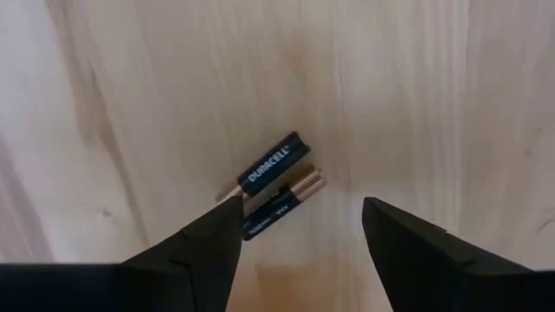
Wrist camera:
Query: How far do the arm's fingertips sit from the black-and-copper battery seen at column 293, row 194? No need to be exact.
Result: 7 mm.
